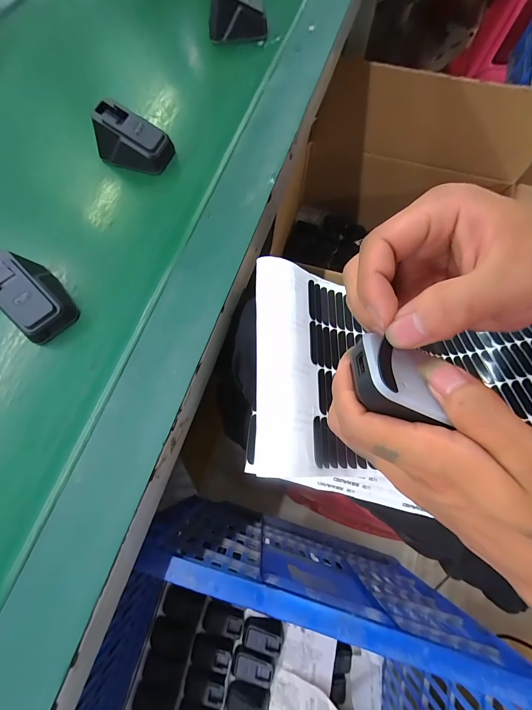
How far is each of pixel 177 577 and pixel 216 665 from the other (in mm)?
413

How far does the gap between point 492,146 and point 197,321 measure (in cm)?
80.0

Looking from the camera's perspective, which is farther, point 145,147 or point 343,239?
point 343,239

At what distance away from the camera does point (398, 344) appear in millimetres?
148

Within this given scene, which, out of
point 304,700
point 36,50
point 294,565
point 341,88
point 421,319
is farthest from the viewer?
point 36,50

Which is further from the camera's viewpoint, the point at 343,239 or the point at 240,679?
the point at 343,239

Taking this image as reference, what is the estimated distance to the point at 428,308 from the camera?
0.453ft

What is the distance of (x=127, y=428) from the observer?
22.0cm

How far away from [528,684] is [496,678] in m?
0.025

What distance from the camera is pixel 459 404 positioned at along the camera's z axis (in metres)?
0.141

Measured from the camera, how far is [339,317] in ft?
0.937

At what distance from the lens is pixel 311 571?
1.374ft

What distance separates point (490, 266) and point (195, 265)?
20.4 cm

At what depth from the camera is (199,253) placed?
0.864 ft

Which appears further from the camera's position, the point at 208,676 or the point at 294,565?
the point at 208,676

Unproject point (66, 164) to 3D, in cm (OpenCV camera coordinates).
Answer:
(-72.2, -69.1, 108.1)

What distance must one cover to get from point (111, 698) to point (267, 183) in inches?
30.26

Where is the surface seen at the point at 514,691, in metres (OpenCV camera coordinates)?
(0.191, 0.260, 0.245)

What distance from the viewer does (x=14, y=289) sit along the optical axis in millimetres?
225

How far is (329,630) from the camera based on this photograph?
258 mm

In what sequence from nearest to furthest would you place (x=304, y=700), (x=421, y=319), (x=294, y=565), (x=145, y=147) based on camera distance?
(x=421, y=319)
(x=145, y=147)
(x=294, y=565)
(x=304, y=700)

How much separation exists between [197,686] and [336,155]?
3.732ft

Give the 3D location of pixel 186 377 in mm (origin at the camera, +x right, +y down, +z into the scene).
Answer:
(-61, 16, 231)
